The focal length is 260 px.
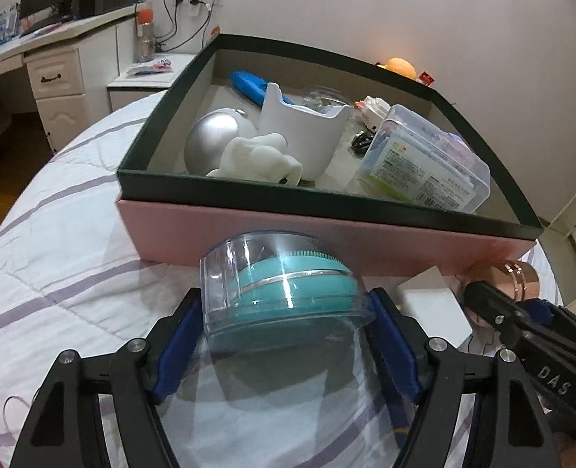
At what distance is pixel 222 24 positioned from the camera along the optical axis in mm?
862

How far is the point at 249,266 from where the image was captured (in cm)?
9.3

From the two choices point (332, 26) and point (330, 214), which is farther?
point (332, 26)

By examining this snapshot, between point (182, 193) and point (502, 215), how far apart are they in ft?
0.810

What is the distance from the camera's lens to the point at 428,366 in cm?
6.5

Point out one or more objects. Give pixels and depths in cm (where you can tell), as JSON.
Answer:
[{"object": "white holder", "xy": [304, 133], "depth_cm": 14.0}, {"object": "pink box", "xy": [334, 242], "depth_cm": 11.3}, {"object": "silver ball", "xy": [214, 142], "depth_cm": 12.2}, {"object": "clear lidded tub", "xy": [423, 163]}, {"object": "desk", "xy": [47, 56]}]

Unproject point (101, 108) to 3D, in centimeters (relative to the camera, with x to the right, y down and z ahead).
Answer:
(-72.2, -47.5, 74.3)

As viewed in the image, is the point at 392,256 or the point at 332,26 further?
the point at 332,26

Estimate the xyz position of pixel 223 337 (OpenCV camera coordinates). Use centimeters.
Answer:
(-2.3, 3.7, 8.6)

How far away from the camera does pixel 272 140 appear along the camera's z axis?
0.115m

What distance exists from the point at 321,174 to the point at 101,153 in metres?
0.161

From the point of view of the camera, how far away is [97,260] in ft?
0.362

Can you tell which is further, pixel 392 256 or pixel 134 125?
pixel 134 125

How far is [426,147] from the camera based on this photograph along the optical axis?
0.467ft

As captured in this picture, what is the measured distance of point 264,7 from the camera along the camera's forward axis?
0.806 metres

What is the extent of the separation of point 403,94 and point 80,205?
346 millimetres

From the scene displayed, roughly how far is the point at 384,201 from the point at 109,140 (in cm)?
19.6

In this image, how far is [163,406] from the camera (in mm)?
82
